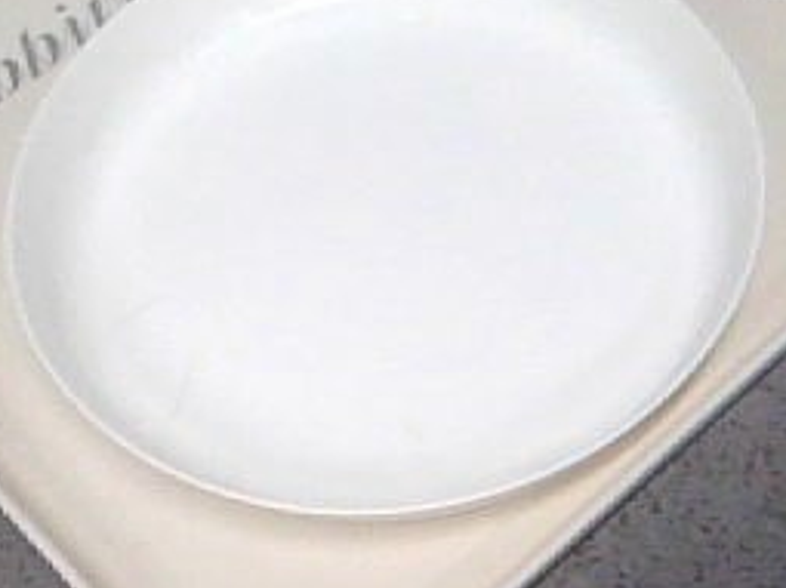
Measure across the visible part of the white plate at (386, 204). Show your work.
Actual size: about 18.3 cm
Opposite edges: (10, 210), (759, 210)
Apparent size = 759 - 10 = 749 px
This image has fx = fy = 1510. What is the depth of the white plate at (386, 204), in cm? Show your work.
Depth = focal length * actual size / apparent size = 1510 * 18.3 / 749 = 36.9 cm
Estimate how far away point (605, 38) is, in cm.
39.9
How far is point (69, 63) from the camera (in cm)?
39.2
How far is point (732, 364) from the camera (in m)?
0.36
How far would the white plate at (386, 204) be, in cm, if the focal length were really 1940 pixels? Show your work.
Depth = focal length * actual size / apparent size = 1940 * 18.3 / 749 = 47.4 cm
